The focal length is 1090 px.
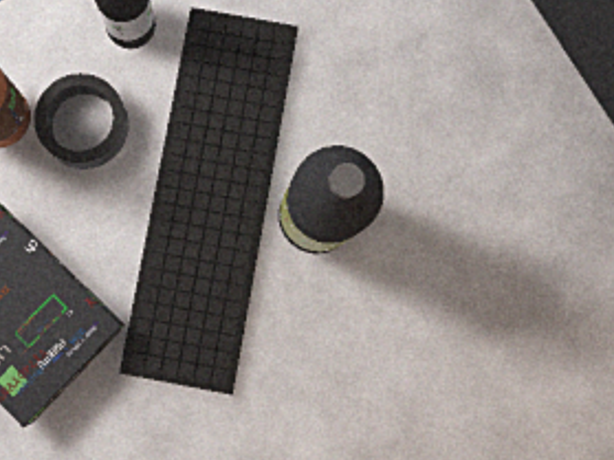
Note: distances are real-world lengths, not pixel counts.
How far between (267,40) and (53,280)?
37.2 centimetres

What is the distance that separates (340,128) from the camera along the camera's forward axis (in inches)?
50.40

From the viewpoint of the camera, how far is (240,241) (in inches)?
48.90

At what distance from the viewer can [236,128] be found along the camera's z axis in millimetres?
1253

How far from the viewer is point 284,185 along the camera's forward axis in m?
1.269

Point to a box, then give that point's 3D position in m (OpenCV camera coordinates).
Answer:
(9,313), at (-0.323, 0.092, 1.168)

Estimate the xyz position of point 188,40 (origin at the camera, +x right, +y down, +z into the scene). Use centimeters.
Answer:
(-14.0, -22.2, 126.1)

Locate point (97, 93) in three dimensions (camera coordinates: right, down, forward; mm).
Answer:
(-242, -158, 1238)

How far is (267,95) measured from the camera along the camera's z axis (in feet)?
4.132

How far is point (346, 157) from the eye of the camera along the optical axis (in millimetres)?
1011

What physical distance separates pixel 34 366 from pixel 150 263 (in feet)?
0.569

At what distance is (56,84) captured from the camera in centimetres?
121.0

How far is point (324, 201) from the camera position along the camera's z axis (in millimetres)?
994
